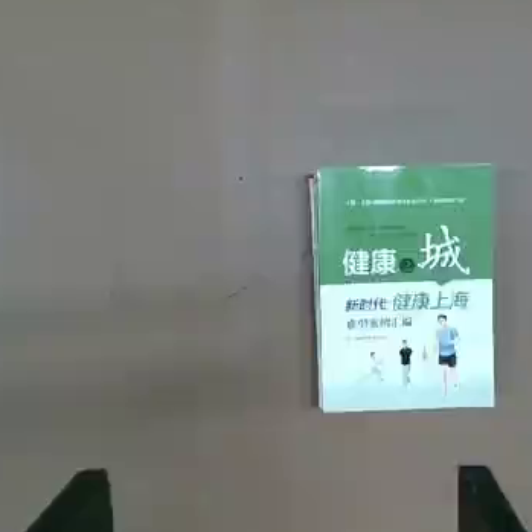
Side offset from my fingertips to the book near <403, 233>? 0.085m to the right, more or less.
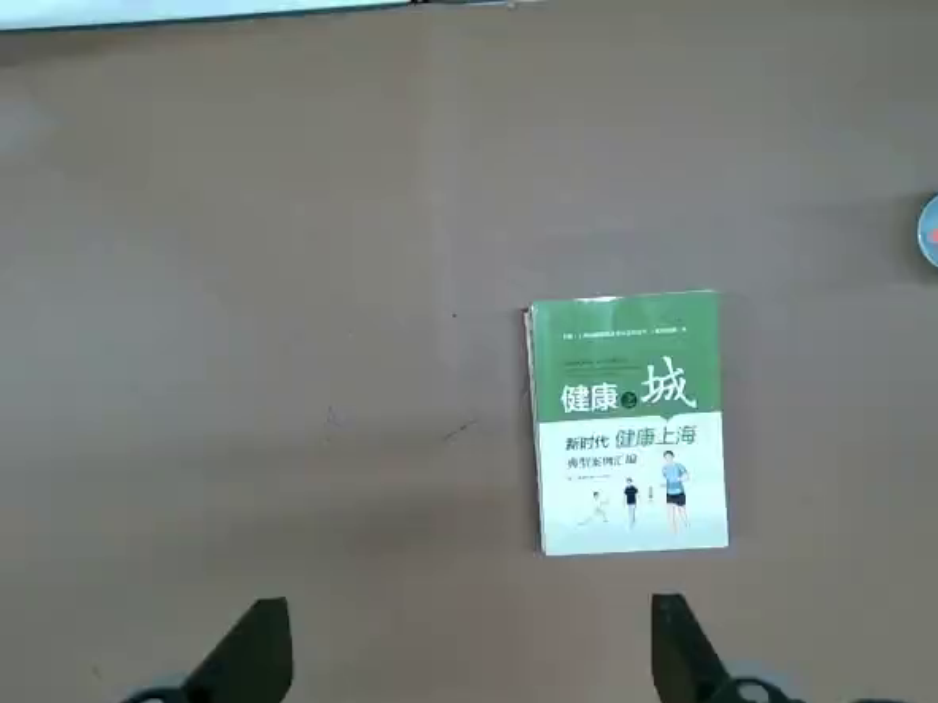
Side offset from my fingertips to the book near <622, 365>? 0.111m to the right, more or less.
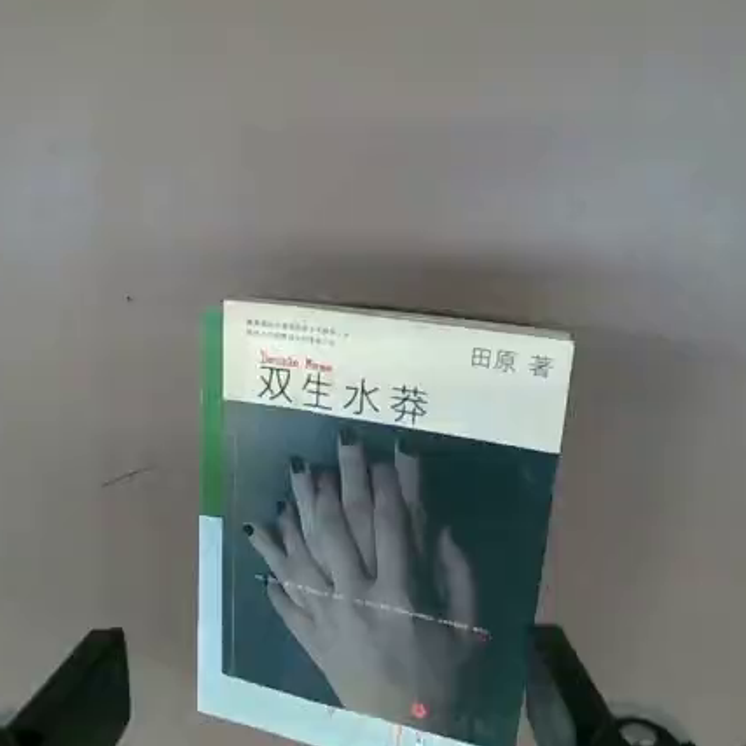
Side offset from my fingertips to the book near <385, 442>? 0.015m to the right, more or less.
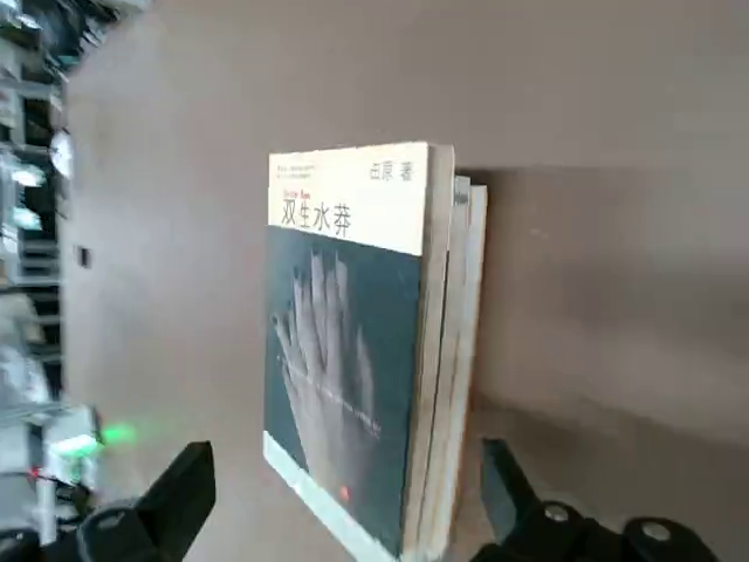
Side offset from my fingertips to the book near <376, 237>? 0.008m to the right, more or less.
